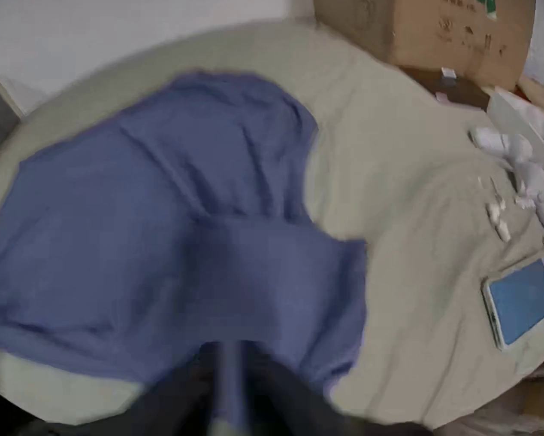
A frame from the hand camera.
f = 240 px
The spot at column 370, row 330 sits 0.168 m from the camera.
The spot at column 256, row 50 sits 0.466 m from the camera.
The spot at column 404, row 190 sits 0.240 m from the camera.
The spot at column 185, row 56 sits 0.497 m from the camera.
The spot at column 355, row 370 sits 0.154 m from the camera.
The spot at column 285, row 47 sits 0.474 m from the camera.
